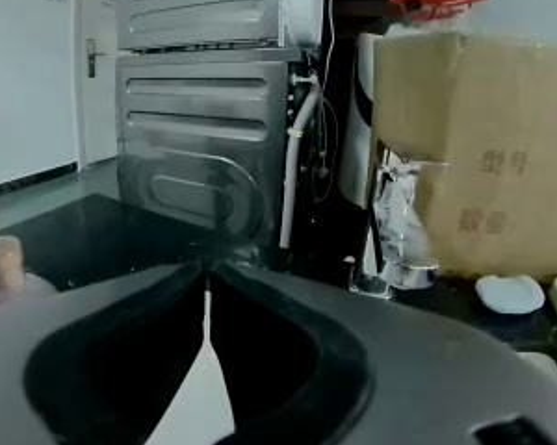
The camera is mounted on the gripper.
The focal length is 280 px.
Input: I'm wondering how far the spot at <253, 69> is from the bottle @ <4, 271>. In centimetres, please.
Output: Around 55.4 cm
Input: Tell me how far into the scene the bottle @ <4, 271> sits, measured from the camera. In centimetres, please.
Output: Around 15.2 cm
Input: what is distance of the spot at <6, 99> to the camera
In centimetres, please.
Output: Around 121.1 cm
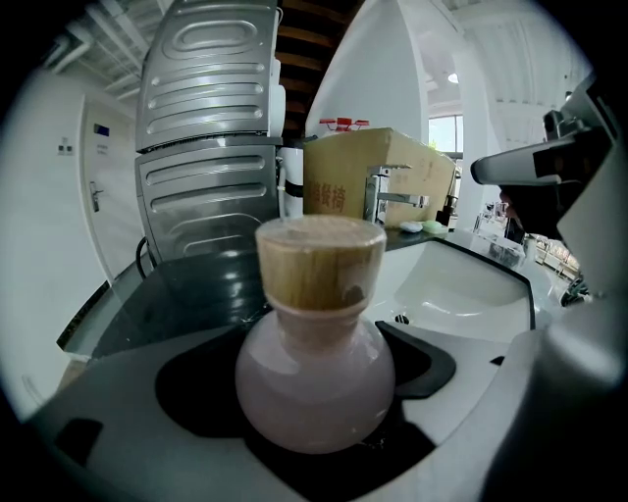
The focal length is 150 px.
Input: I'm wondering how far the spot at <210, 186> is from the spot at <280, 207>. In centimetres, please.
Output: Around 25.3 cm
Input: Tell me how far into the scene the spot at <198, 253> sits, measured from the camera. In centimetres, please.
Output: Around 46.0 cm
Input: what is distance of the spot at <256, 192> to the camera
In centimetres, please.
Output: Around 47.4 cm
